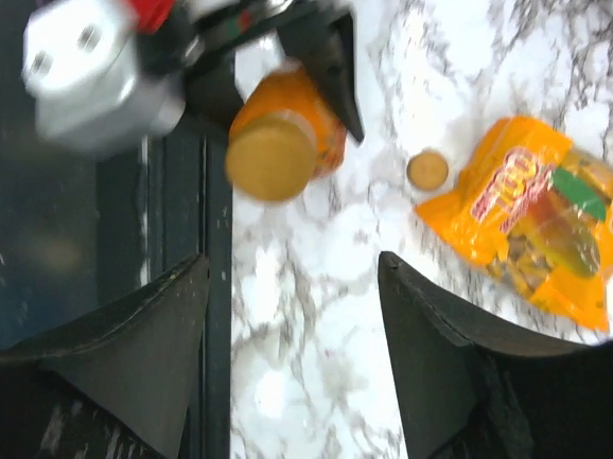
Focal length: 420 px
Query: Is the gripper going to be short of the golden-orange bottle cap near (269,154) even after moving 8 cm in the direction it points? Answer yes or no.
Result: no
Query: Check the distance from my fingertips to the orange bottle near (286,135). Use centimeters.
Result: ~6 cm
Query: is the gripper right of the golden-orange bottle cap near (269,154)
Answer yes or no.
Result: yes
